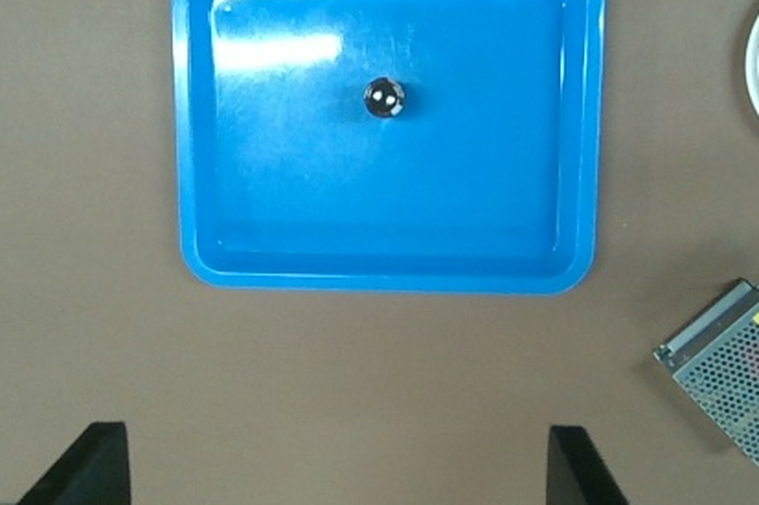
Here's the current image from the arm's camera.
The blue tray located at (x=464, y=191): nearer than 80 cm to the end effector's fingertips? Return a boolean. true
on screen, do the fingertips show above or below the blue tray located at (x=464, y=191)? below
